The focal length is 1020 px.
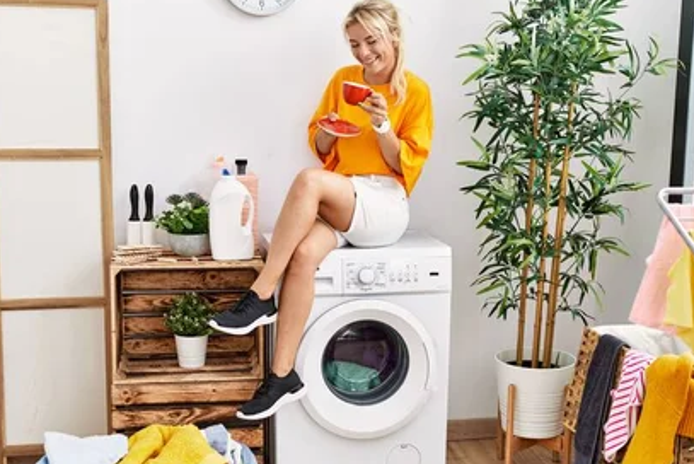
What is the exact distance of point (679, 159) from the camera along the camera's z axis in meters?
3.69

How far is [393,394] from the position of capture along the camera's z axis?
11.0ft

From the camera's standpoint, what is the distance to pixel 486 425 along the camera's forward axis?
3923 millimetres

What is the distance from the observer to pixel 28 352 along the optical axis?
11.3 ft

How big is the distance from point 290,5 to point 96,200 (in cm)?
95

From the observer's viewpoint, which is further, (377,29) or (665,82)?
(665,82)

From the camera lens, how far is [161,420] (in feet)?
10.6

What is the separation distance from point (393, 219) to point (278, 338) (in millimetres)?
543

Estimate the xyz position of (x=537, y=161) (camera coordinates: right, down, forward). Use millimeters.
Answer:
(642, -238, 3409)

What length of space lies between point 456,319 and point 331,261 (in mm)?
824

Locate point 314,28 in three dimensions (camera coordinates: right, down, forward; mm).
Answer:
(-114, -717, 3603)

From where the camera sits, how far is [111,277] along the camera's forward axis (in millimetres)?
3230

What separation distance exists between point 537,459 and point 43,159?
204cm

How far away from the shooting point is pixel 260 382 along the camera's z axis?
10.8ft

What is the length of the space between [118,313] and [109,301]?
0.13 meters

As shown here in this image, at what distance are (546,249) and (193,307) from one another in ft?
3.92

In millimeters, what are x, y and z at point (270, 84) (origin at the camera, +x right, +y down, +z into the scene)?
(-270, -519, 3605)

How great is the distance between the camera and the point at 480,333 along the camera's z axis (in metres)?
3.89

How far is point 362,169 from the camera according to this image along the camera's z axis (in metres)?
3.39
